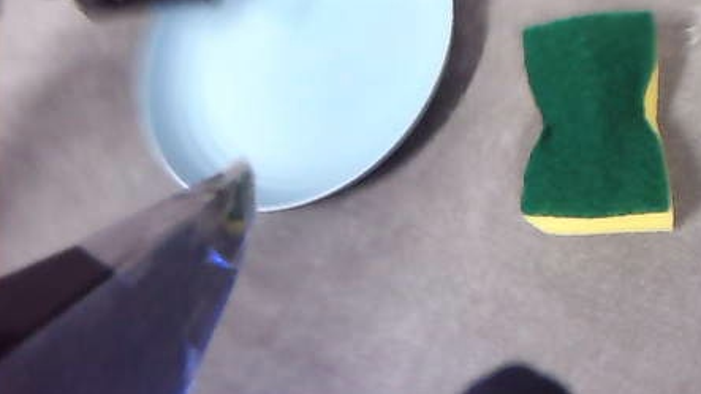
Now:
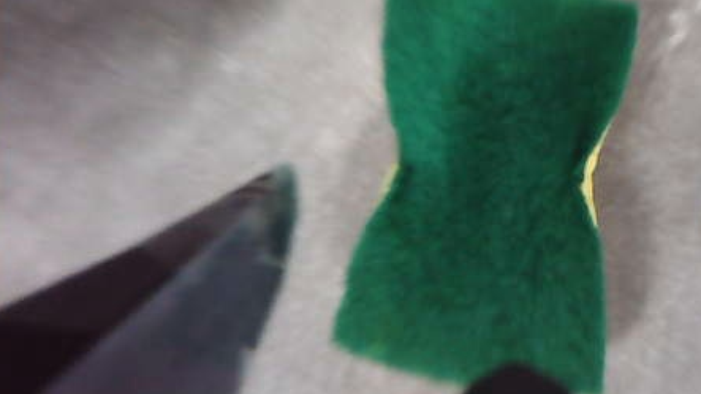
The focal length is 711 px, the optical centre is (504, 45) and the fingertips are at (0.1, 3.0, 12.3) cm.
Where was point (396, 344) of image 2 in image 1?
[555, 201]
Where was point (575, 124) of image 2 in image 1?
[630, 79]
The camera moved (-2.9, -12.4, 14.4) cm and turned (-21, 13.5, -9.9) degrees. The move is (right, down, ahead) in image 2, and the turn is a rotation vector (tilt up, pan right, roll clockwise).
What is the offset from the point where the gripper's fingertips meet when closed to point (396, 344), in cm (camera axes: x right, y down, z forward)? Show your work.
Match in image 1: (555, 201)
Lens distortion: small
Corrected for the turn = (555, 201) rotated by (21, -13.5, 9.9) degrees = (381, -71)
Parallax in y = -71 − 344 = -415 px
Pixels from centre = -71 − 45 = -116 px
Depth = (focal length × move down − pixels from centre × move ahead) / parallax = (711 × (-12.4) − (-116) × 14.4) / (-415) = (-8816.4 − (-1670.4)) / (-415) = -7146 / (-415) = 17.2 cm
Right of the camera = (x − centre x) × depth / focal length = (396 − 504) × 17.2 / 711 = -2.6 cm
Down from the camera = (y − centre y) × depth / focal length = (344 − 45) × 17.2 / 711 = 7.2 cm
From the fingertips = (right, down, depth) − fingertips = (-2.6, 7.2, 17.2) − (0.1, 3.0, 12.3) = (-2.7, 4.2, 4.9) cm
Between the fingers? no
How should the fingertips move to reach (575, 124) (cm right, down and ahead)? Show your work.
Match in image 1: (630, 79)
Lens distortion: small
Corrected for the turn = (630, 79) rotated by (21, -13.5, 9.9) degrees = (477, -181)
Parallax in y = -181 − 124 = -305 px
Pixels from centre = -181 − 45 = -226 px
Depth = (focal length × move down − pixels from centre × move ahead) / parallax = (711 × (-12.4) − (-226) × 14.4) / (-305) = (-8816.4 − (-3254.4)) / (-305) = -5562 / (-305) = 18.2 cm
Right of the camera = (x − centre x) × depth / focal length = (575 − 504) × 18.2 / 711 = 1.8 cm
Down from the camera = (y − centre y) × depth / focal length = (124 − 45) × 18.2 / 711 = 2.0 cm
From the fingertips = (right, down, depth) − fingertips = (1.8, 2.0, 18.2) − (0.1, 3.0, 12.3) = (1.7, -1.0, 5.9) cm
Between the fingers? no
